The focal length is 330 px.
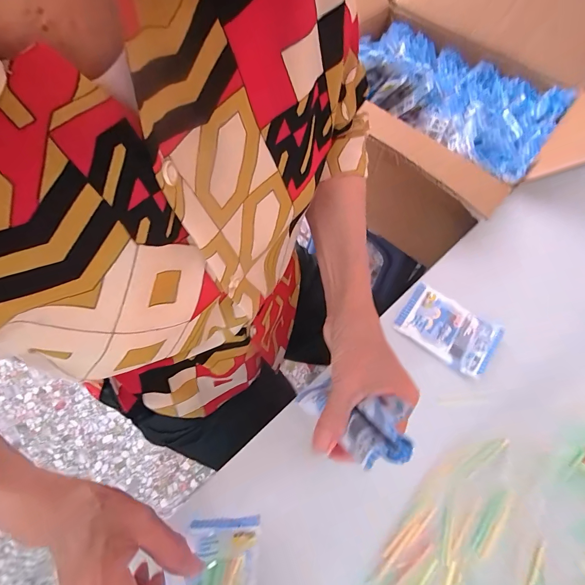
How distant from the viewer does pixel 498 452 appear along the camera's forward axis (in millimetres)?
337

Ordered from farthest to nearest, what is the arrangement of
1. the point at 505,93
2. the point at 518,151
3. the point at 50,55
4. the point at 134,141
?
the point at 505,93 → the point at 518,151 → the point at 134,141 → the point at 50,55

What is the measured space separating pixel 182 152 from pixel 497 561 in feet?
1.361

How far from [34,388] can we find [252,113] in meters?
1.214

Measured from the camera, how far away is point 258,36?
0.187 m

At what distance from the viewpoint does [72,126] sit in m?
0.153

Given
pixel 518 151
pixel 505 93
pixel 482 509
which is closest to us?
pixel 482 509

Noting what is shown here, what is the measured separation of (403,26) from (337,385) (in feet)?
2.396

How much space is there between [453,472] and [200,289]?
31.0 cm

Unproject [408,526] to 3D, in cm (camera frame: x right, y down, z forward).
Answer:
(10.9, 22.0, 31.4)

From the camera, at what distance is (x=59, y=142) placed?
0.153m

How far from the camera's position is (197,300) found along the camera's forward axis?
0.797 ft

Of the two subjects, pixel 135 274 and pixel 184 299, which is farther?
pixel 184 299

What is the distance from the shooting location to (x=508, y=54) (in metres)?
0.613

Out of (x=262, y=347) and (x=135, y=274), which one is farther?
(x=262, y=347)

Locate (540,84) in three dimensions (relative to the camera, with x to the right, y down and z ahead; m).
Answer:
(0.438, -0.367, 0.587)

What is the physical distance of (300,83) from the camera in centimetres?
21.4

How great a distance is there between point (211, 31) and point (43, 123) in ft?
0.312

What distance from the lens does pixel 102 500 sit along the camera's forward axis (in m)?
0.248

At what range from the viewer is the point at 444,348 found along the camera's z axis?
37.8 centimetres

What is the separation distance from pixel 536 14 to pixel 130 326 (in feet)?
2.675

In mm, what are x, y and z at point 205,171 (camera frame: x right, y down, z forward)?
(-54, -75, 207)

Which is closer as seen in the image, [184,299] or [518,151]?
[184,299]
